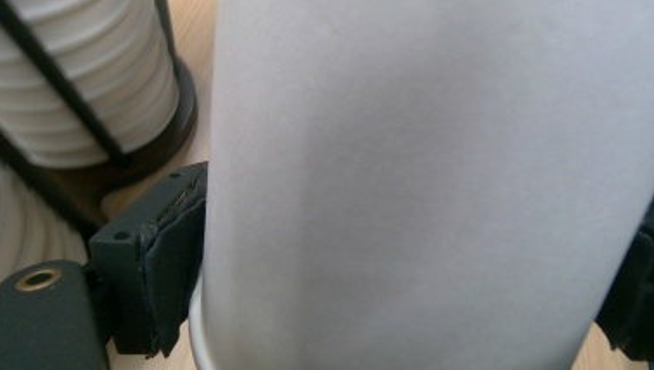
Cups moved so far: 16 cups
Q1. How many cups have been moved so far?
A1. So far, 16 cups have been moved.

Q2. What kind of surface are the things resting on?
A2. A light wood-look surface.

Q3. Ranking the spot at pixel 187,246 and the cup wall at 433,168 by distance from the camera, which comes out farther?
A3. The more distant is the spot at pixel 187,246.

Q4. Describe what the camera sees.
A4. A large, plain, pale grey object that looks like a paper cup fills most of the view, with dark gripper jaws on either side of it. At the upper left, white ribbed items that look like stacked cups or bowls sit in a dark rack. The surface beneath is light and wood-like.

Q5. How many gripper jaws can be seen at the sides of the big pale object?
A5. Two gripper jaws can be seen, one on each side.

